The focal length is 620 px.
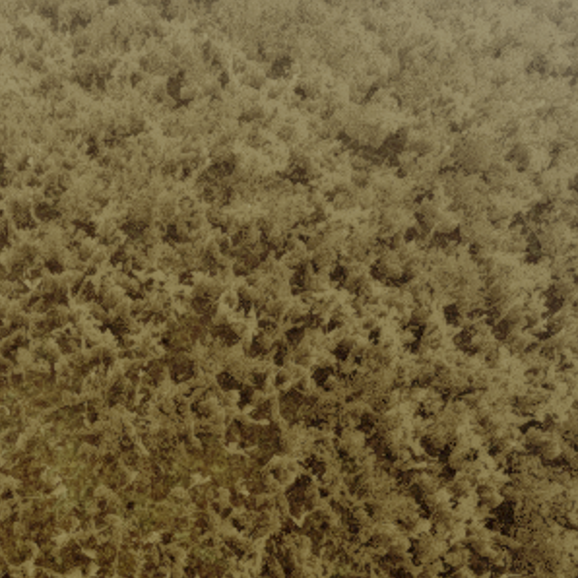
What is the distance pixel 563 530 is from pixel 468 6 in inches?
300

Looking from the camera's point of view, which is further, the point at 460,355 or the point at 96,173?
the point at 460,355

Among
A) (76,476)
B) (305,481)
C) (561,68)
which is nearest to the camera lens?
(76,476)

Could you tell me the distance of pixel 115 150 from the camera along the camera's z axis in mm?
6641

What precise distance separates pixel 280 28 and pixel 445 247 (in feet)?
12.9

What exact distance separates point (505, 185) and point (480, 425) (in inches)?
134

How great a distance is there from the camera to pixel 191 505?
549 centimetres

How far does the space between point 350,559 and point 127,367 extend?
269 cm

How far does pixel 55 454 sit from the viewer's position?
5397 millimetres

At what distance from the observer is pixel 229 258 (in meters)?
6.85

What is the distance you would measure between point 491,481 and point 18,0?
753 centimetres

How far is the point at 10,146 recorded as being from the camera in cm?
626

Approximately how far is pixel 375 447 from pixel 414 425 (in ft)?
1.48

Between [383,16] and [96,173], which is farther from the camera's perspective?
[383,16]

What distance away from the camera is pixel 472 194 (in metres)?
7.97

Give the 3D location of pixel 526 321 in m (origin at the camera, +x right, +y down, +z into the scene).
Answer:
(2.62, 0.33, 7.34)

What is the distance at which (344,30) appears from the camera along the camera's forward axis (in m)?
8.25

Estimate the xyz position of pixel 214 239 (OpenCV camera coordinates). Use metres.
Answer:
(-0.82, -0.54, 6.55)

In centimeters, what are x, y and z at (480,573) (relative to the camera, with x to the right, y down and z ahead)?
(175, 265, 625)

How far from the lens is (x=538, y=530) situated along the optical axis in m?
6.21

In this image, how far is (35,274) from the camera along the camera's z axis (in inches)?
237

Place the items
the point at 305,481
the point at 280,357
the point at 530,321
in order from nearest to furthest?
the point at 305,481, the point at 280,357, the point at 530,321

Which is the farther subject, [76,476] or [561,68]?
[561,68]
